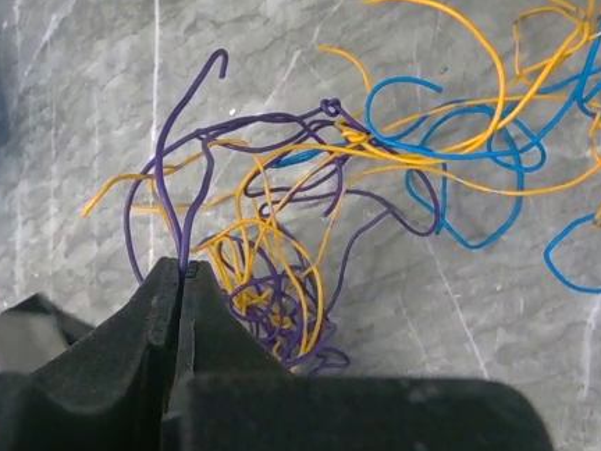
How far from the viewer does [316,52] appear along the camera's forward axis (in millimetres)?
297

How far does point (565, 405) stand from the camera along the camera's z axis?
28.1cm

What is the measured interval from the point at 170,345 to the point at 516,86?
8.93 inches

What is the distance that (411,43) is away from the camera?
282 millimetres

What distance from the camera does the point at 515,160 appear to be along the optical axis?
0.274 m

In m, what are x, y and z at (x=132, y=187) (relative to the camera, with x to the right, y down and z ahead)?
(-0.097, -0.022, 0.339)

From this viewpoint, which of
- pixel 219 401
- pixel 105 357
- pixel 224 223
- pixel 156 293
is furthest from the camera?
pixel 224 223

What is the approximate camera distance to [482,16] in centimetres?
27.2

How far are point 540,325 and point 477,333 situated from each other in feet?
0.084

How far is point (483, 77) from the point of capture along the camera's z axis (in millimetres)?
275

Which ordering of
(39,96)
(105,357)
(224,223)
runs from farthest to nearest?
(39,96) → (224,223) → (105,357)

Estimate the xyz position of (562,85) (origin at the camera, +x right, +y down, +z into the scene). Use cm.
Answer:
(10.7, -5.8, 26.5)

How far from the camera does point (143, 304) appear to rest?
0.349 ft

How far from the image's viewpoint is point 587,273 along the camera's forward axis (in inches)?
10.69

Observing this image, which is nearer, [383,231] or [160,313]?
[160,313]

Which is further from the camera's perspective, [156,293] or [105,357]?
[156,293]

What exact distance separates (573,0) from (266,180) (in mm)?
155

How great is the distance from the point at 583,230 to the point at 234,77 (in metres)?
0.175

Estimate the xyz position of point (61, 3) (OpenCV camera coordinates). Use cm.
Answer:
(-14.5, -13.5, 34.4)

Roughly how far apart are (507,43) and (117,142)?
8.24 inches

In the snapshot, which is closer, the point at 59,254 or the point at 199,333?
the point at 199,333

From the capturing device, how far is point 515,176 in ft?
0.903

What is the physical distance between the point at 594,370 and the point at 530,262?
5.1 cm
